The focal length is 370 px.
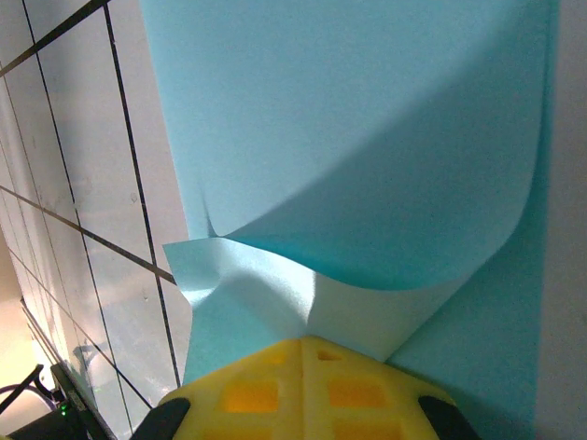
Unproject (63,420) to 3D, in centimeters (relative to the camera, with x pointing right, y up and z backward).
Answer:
(-23.9, -21.0, -37.8)

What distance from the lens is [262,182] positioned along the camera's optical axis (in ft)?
0.289

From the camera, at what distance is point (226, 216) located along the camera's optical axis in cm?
10.3

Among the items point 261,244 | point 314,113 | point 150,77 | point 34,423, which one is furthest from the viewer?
point 34,423

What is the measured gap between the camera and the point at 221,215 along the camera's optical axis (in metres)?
0.104

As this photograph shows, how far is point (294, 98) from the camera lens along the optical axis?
0.076 meters

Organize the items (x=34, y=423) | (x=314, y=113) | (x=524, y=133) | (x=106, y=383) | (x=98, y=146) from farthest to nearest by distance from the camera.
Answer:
(x=34, y=423) > (x=106, y=383) > (x=98, y=146) > (x=314, y=113) > (x=524, y=133)

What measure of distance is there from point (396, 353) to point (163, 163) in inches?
3.66

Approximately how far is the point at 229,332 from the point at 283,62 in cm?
7.8

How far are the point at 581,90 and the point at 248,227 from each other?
0.072m

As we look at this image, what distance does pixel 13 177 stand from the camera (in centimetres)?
34.1

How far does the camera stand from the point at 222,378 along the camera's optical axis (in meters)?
0.071

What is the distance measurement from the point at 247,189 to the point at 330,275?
3.1 centimetres

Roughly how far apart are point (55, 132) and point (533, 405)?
240 millimetres

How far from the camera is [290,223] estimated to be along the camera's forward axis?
0.277 ft

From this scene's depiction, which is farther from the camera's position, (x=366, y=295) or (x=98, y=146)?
(x=98, y=146)

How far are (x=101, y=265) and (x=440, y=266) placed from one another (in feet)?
0.654

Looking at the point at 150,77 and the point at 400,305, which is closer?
the point at 400,305

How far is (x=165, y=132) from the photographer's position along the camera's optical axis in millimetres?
117

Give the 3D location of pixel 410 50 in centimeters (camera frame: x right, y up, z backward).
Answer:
(1.8, 2.6, -5.7)

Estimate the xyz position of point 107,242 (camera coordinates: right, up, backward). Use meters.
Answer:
(-0.096, -0.012, -0.189)

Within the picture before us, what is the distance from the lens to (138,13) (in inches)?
4.34

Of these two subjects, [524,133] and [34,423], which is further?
[34,423]
